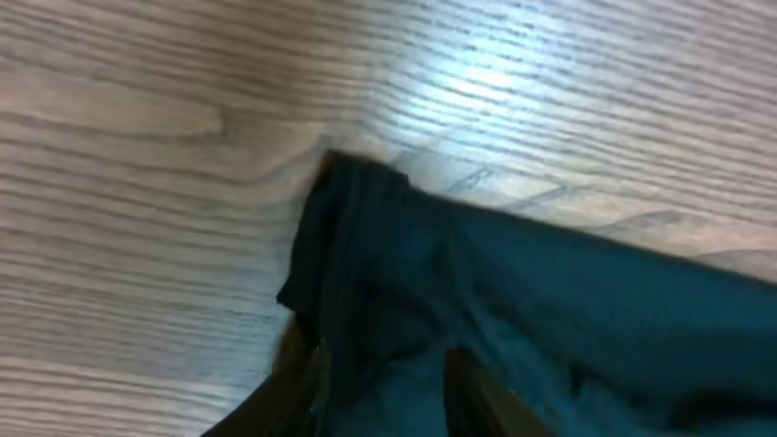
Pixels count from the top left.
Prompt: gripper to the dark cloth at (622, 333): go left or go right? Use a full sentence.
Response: Aligning the TCP with the dark cloth requires a shift to the right.

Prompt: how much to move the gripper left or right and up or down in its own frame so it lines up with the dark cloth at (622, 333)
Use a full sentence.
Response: The alignment correction needed for the dark cloth at (622, 333) in gripper coordinates is 10.8 centimetres to the right and 5.4 centimetres down.

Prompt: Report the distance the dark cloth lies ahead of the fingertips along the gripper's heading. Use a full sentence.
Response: Depth-wise, along the approach, the dark cloth lies in front of the fingers by 6.9 centimetres.

